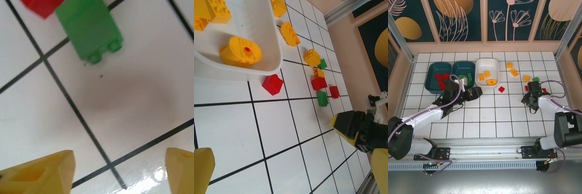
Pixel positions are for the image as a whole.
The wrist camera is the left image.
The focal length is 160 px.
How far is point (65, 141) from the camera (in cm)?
12.9
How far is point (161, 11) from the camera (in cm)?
10.8
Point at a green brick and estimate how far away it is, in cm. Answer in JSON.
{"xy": [90, 34], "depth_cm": 10.5}
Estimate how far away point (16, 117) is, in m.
0.135
